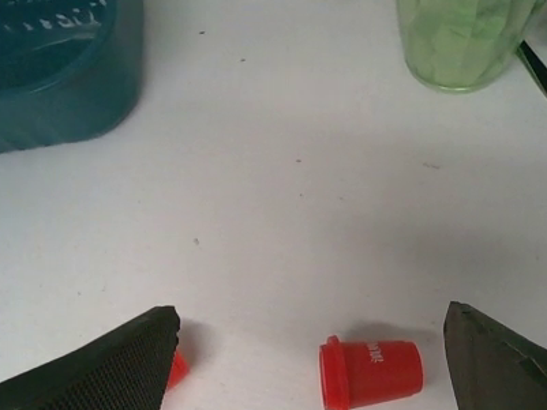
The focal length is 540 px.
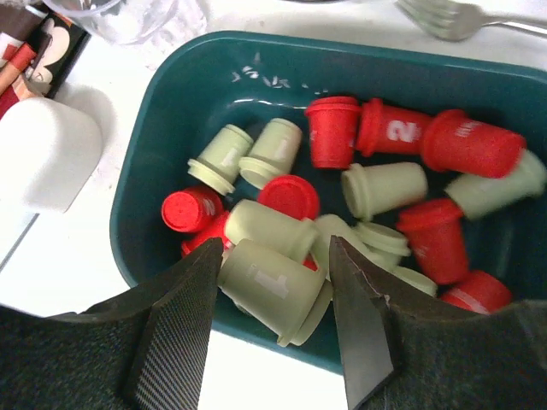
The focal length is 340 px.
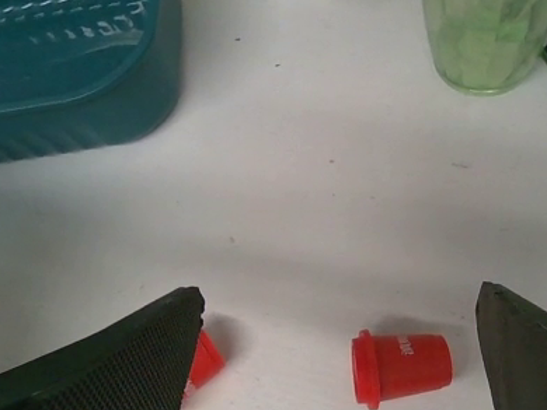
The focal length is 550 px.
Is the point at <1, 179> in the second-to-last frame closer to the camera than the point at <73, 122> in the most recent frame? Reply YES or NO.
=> YES
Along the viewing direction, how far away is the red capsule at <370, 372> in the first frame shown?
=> 22.3 centimeters
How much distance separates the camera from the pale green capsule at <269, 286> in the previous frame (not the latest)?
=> 13.4 centimeters
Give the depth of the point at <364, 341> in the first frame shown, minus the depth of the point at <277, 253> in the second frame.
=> 9.3 centimeters
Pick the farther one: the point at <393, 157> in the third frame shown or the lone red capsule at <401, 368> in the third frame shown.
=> the point at <393, 157> in the third frame shown
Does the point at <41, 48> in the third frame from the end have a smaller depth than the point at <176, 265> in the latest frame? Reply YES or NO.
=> NO
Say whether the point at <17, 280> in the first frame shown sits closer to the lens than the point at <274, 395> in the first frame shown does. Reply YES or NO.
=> NO
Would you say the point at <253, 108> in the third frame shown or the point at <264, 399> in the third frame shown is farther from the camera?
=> the point at <253, 108> in the third frame shown
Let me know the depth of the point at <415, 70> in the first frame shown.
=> 31.3 centimeters
